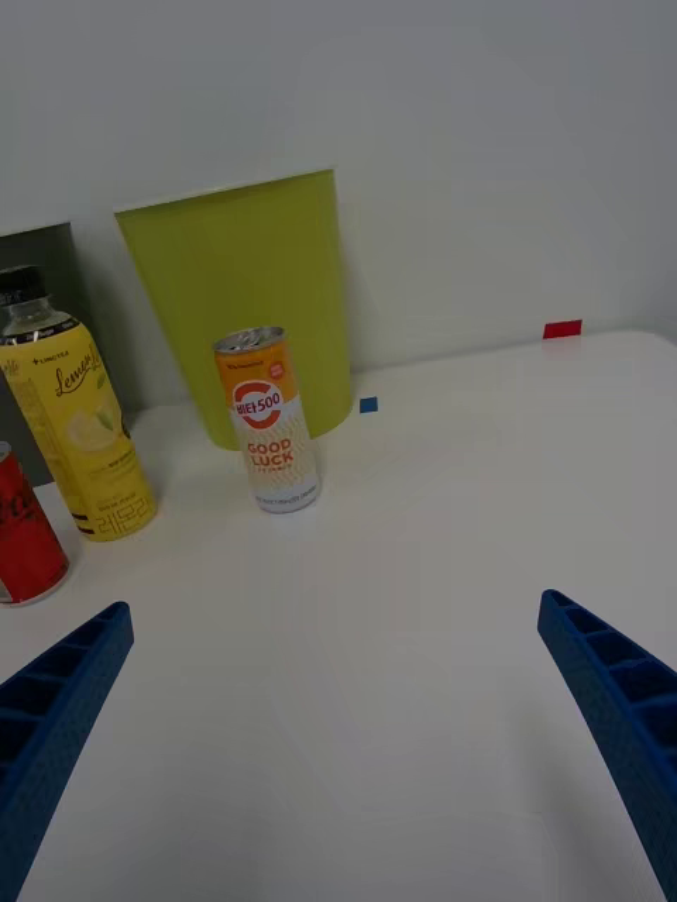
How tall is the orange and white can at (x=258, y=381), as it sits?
13.3 centimeters
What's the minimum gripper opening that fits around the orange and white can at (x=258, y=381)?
5.0 centimeters
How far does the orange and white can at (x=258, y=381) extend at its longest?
13.9 centimeters
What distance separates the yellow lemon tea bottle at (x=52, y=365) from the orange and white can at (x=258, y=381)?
14.0 centimeters
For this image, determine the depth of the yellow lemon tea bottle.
37.2 centimeters
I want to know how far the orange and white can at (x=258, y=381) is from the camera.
37.6 centimeters
